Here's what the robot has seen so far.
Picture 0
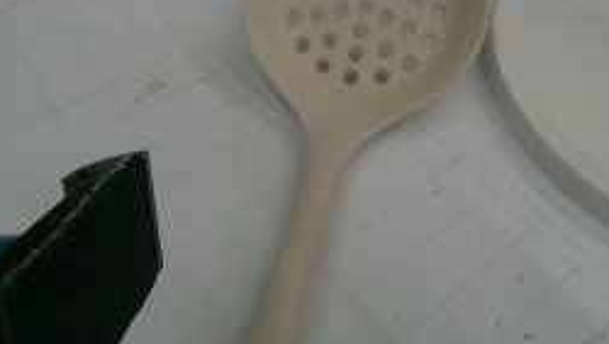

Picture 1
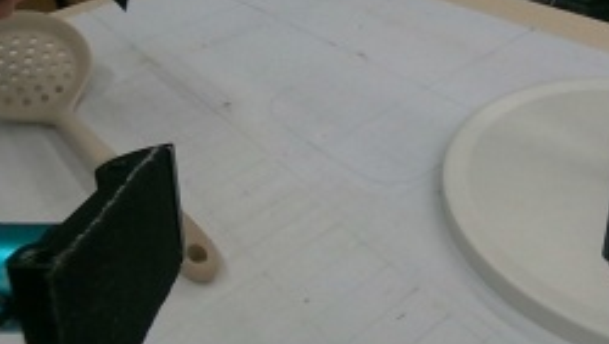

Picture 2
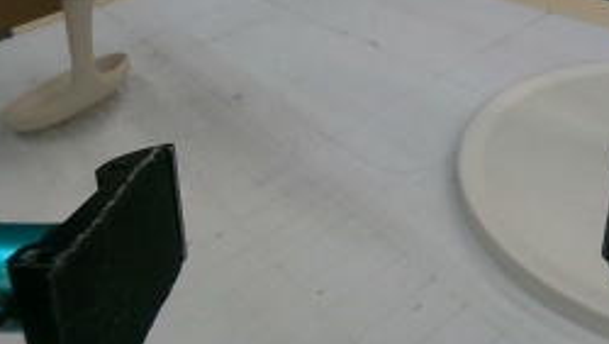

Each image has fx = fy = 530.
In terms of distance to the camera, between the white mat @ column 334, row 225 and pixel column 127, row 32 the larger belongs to pixel column 127, row 32.
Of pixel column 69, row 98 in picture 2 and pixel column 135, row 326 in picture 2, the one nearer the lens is pixel column 135, row 326 in picture 2.
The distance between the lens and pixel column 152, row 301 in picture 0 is 7.0 inches.
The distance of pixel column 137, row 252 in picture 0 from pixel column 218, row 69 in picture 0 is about 6.4 inches.
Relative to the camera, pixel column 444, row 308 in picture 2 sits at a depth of 8.9 inches.
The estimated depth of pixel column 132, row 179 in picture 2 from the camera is 3.4 inches.
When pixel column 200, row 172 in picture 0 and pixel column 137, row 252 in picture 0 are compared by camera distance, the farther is pixel column 200, row 172 in picture 0.
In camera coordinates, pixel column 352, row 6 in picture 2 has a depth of 19.3 inches.
